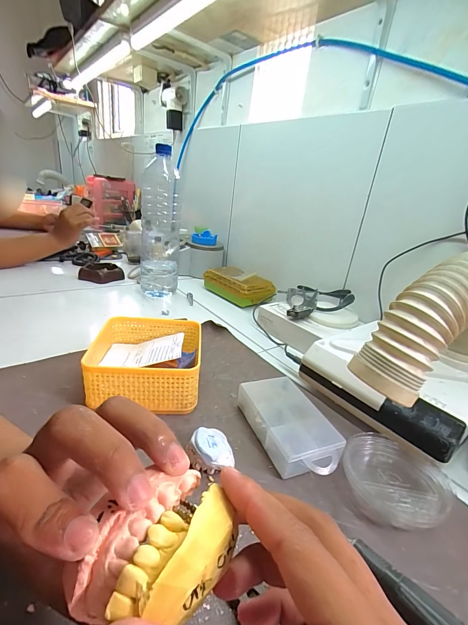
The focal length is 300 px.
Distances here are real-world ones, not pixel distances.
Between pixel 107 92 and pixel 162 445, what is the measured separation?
163.9cm

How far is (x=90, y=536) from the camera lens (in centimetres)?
11.4

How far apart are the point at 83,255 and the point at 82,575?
0.889 metres

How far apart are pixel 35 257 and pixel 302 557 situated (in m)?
0.888

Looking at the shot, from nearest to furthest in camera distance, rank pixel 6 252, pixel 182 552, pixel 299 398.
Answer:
1. pixel 182 552
2. pixel 299 398
3. pixel 6 252

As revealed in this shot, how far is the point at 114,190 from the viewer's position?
1.312 meters

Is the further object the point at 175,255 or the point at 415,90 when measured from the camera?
the point at 175,255

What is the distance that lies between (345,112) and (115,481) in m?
0.646

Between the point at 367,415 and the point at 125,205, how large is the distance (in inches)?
49.56

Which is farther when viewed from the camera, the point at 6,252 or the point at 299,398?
the point at 6,252

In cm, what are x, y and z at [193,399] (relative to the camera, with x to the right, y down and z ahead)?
(-4.8, 10.5, 36.2)

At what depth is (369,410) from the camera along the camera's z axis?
0.353m

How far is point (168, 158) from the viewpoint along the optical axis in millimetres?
603

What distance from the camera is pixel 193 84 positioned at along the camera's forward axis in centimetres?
93.0

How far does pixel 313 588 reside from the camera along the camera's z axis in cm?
10.1

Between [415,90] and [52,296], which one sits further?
[52,296]

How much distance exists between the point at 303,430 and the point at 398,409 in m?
0.111

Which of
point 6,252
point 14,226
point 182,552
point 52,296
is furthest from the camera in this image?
point 14,226

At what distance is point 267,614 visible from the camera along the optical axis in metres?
0.146

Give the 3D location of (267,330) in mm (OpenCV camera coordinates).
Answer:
(66, 35, 588)

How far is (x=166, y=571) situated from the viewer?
0.110 m

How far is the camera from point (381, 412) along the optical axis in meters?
0.343

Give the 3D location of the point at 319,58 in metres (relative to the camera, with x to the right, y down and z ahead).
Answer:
(0.162, -0.481, 0.577)
